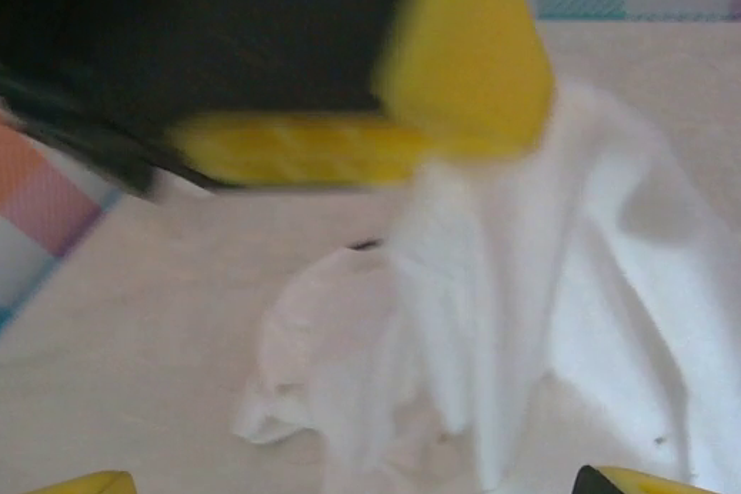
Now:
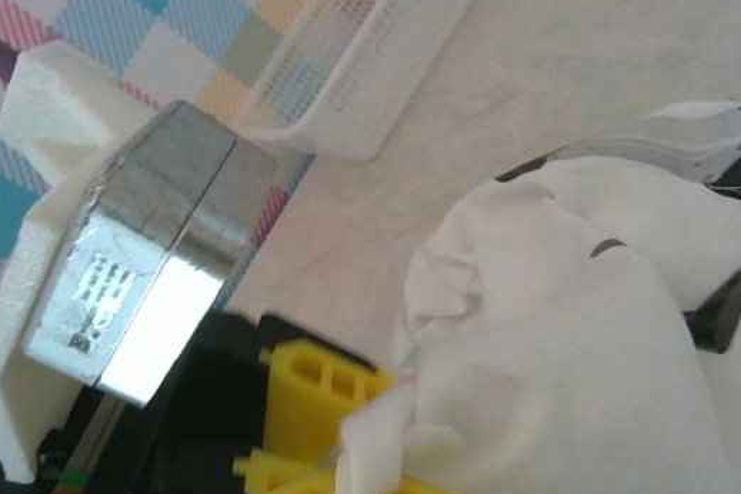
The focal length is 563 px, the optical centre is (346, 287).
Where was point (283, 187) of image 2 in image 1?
[99, 201]
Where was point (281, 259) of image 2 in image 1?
[94, 283]
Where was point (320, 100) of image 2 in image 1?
hidden
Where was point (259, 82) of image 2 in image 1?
hidden
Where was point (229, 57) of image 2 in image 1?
hidden
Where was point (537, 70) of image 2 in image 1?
hidden
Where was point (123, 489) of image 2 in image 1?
moved
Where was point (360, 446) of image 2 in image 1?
moved
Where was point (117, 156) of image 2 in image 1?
moved
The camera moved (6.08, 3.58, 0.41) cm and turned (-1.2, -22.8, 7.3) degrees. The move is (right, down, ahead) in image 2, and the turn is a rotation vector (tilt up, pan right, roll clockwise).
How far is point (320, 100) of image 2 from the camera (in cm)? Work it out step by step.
In image 1: hidden, so can't triangulate
Estimated depth ≈ 53.7 cm
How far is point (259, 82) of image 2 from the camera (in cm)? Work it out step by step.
In image 1: hidden, so can't triangulate
Estimated depth ≈ 74.3 cm
